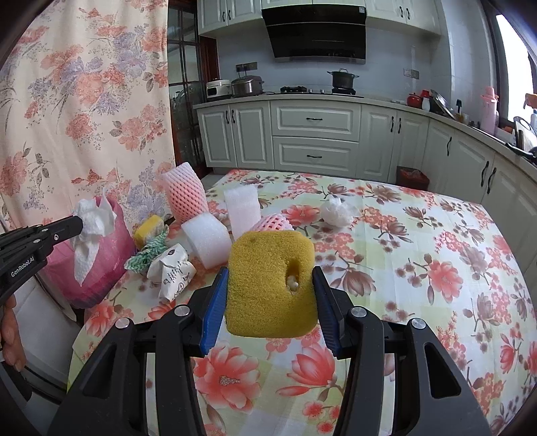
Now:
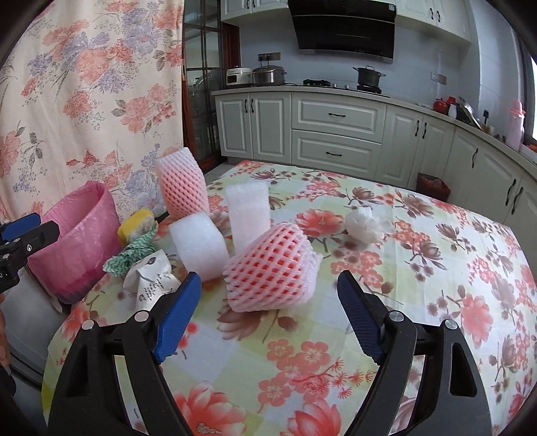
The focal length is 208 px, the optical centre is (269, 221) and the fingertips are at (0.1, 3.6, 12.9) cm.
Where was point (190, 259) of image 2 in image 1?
[203, 247]
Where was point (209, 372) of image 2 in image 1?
[225, 332]
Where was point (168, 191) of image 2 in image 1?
[175, 198]
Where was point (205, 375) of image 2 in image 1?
[222, 335]
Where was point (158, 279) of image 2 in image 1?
[178, 265]
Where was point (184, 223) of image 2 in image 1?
[193, 221]
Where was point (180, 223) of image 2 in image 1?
[190, 222]
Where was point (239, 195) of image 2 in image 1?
[235, 197]
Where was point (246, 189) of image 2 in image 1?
[240, 192]
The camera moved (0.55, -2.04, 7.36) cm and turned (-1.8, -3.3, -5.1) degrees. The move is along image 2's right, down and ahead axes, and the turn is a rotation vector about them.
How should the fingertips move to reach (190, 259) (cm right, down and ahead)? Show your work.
In image 1: (203, 247)
Lens distortion: too large to triangulate
Depth ≈ 19.9 cm
Right of the camera ≈ -8.1 cm
Down from the camera ≈ 3.9 cm
From the fingertips = (right, down, depth) − fingertips = (-8.1, 3.9, 19.9) − (0.1, 3.6, 12.9) = (-8.2, 0.3, 7.0) cm
If I closed now, would that point be between the fingertips? no
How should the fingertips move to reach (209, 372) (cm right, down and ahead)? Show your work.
In image 1: (225, 332)
Lens distortion: too large to triangulate
Depth ≈ 15.1 cm
Right of the camera ≈ -5.6 cm
Down from the camera ≈ 14.1 cm
From the fingertips = (right, down, depth) − fingertips = (-5.6, 14.1, 15.1) − (0.1, 3.6, 12.9) = (-5.7, 10.5, 2.2) cm
If I closed now, would that point be between the fingertips? no
